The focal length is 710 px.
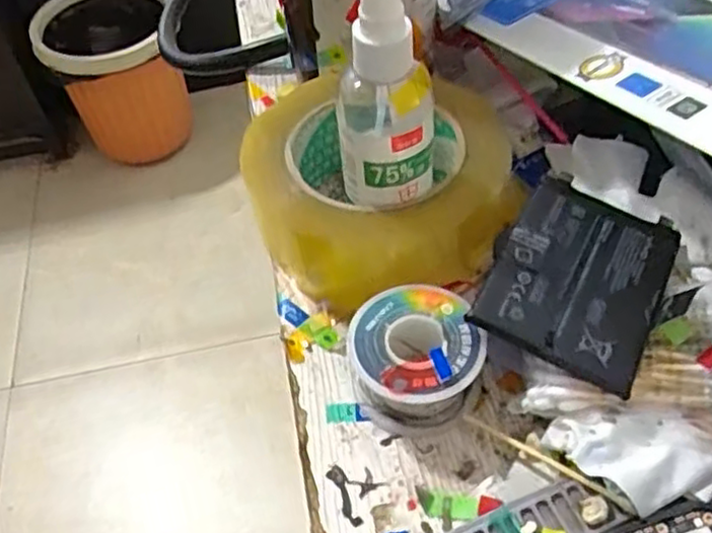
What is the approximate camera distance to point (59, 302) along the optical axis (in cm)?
130.5

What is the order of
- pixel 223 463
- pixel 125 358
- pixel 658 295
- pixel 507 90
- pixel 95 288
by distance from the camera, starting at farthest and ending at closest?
pixel 95 288 > pixel 125 358 > pixel 223 463 > pixel 507 90 > pixel 658 295

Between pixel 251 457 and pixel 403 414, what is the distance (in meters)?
0.840

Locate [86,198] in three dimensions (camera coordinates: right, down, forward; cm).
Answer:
(-56.5, -14.4, 149.2)

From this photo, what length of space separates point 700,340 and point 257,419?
2.941 ft

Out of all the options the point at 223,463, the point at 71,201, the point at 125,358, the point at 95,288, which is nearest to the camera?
the point at 223,463

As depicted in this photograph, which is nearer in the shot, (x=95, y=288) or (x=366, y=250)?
(x=366, y=250)

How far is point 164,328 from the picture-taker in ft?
4.107

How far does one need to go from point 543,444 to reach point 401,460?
0.182 ft

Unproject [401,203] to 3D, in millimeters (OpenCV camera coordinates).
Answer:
(20, -28, 309)

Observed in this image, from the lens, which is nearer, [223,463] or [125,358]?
[223,463]

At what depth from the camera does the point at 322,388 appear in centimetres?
30.3

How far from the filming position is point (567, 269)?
0.291 meters

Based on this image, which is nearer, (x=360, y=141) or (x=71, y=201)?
(x=360, y=141)

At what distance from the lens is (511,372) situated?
0.302 metres

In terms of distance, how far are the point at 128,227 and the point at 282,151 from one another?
1161mm

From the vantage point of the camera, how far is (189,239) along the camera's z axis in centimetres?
140.5

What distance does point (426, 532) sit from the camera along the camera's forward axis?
0.264m

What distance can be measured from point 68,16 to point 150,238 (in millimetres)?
477

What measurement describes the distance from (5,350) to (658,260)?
3.998ft

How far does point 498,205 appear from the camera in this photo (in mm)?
317

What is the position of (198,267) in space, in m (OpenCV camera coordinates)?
(-0.303, 0.001, 1.367)

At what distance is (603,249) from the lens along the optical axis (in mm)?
298
